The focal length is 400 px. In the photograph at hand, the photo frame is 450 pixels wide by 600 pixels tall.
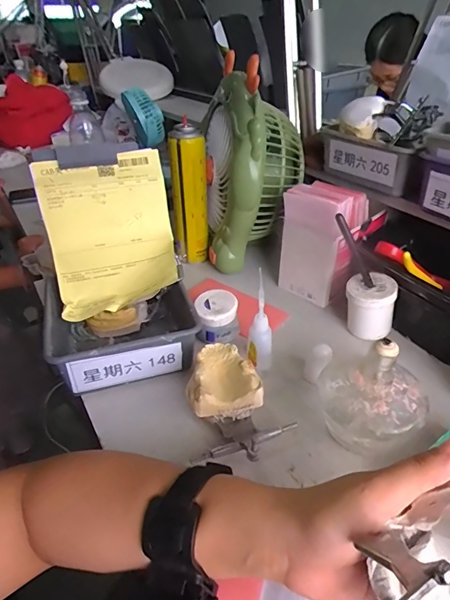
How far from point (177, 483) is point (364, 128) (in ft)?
1.590

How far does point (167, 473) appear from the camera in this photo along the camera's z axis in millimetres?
274

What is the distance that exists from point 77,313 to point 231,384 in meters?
0.209

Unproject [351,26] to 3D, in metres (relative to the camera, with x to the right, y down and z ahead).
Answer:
(0.433, -0.940, 1.373)

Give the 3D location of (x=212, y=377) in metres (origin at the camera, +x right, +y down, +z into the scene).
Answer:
(-0.012, 0.074, 0.380)

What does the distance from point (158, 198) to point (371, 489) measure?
1.379ft

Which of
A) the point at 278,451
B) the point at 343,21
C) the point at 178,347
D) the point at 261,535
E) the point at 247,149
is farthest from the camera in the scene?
the point at 343,21

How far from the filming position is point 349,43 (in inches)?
55.72

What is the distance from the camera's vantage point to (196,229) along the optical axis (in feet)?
2.072

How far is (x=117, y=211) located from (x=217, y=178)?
193mm

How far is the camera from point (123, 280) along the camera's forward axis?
1.629 ft

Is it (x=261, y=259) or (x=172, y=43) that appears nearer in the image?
(x=261, y=259)

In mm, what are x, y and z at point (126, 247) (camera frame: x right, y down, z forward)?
(-125, -67, 510)

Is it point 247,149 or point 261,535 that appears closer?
point 261,535

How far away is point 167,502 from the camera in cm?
25.3

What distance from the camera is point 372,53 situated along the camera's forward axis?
1416 millimetres

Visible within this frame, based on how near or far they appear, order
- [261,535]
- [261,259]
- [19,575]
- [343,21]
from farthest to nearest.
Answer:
1. [343,21]
2. [261,259]
3. [19,575]
4. [261,535]

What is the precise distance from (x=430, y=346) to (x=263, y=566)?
0.351 m

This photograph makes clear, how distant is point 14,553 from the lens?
11.12 inches

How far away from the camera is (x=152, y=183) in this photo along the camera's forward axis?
51.7 centimetres

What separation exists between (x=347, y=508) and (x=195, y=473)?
0.103 metres

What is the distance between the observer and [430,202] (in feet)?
1.525

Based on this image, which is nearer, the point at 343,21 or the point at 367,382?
the point at 367,382
